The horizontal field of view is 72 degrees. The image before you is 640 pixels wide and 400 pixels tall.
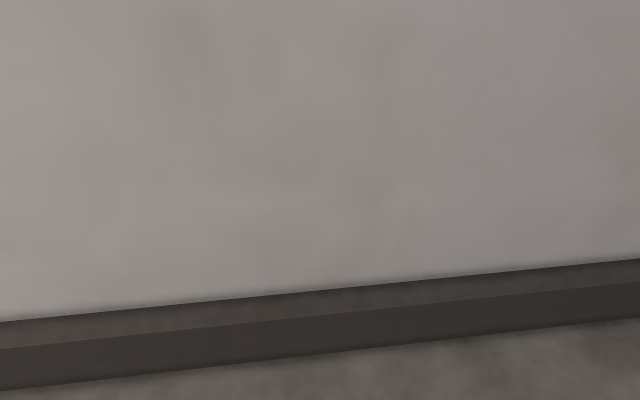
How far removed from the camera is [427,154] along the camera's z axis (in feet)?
3.083

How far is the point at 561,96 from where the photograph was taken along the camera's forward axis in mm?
894

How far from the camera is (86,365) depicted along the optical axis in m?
1.107

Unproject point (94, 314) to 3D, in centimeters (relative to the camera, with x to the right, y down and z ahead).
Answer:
(-56.6, 28.7, 110.0)

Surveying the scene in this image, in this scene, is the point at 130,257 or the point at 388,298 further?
the point at 388,298

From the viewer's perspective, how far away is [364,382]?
115.9cm

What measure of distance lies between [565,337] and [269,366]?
85.7 centimetres

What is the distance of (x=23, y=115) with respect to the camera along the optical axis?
0.767 meters

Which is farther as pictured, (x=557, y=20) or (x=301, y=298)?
(x=301, y=298)

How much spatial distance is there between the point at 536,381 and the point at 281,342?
687 millimetres

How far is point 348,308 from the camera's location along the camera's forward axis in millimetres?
1125

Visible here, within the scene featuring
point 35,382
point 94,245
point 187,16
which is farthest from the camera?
point 35,382

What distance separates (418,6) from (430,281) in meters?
0.728

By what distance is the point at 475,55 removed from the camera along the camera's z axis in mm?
813

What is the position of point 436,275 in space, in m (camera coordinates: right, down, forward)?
(0.319, 0.207, 1.201)

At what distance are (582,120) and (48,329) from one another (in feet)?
4.333

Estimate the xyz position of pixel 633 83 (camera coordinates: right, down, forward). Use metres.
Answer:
(0.643, -0.239, 0.899)

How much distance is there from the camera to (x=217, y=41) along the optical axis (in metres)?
0.734

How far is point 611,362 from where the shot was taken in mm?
1214

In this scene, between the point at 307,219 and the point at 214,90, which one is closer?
the point at 214,90

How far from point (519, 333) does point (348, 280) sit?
1.809 ft

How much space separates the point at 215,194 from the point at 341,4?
453 millimetres

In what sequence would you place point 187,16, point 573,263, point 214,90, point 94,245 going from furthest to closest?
point 573,263
point 94,245
point 214,90
point 187,16
